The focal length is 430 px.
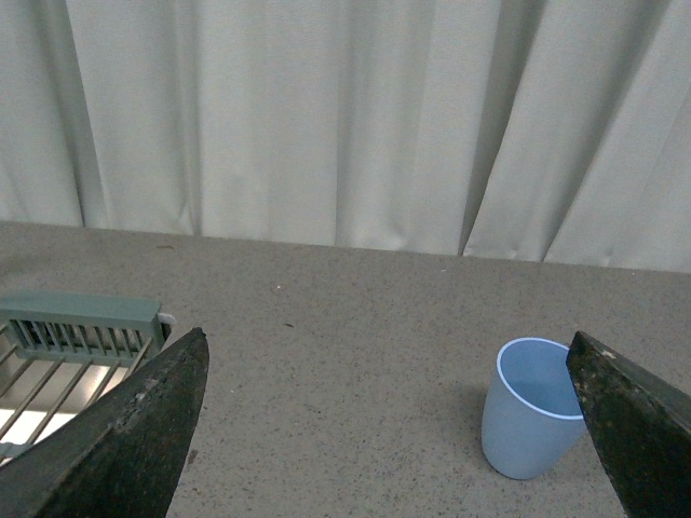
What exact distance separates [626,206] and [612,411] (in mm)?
617

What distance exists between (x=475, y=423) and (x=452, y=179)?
31.8cm

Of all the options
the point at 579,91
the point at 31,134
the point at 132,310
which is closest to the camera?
the point at 132,310

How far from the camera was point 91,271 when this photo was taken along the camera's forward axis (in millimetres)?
574

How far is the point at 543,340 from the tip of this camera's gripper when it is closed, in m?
0.301

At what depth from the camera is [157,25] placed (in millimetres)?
522

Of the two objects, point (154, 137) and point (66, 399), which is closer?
point (66, 399)

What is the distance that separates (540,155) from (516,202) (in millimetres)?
69

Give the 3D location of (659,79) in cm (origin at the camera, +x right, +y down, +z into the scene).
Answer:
(36.6, -21.7, 49.7)

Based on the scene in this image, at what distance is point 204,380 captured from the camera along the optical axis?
0.098 m

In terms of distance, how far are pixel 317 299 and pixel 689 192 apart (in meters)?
0.527

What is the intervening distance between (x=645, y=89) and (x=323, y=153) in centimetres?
39.4

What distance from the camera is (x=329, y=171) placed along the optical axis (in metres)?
0.593

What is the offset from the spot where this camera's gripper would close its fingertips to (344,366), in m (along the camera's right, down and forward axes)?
(-0.010, 0.088, 0.354)

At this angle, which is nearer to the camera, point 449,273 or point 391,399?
point 391,399

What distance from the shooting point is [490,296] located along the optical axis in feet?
1.889

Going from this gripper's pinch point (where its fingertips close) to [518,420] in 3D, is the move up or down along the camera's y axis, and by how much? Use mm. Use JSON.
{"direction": "down", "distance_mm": 95}

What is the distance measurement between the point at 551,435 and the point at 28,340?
0.540 metres

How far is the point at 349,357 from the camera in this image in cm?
46.5

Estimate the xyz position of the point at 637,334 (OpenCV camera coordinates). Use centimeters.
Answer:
(36.5, 8.6, 53.3)

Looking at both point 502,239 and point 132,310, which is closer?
point 132,310

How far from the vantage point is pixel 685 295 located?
23.91 inches

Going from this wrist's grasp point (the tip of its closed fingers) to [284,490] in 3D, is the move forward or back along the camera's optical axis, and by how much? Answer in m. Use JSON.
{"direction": "forward", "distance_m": 0.241}

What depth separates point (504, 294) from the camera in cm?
58.0

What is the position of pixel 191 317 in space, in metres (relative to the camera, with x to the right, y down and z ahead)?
(-0.181, 0.062, 0.508)

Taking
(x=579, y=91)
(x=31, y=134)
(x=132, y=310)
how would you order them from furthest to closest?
(x=31, y=134), (x=579, y=91), (x=132, y=310)

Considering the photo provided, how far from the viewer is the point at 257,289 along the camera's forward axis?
21.92 inches
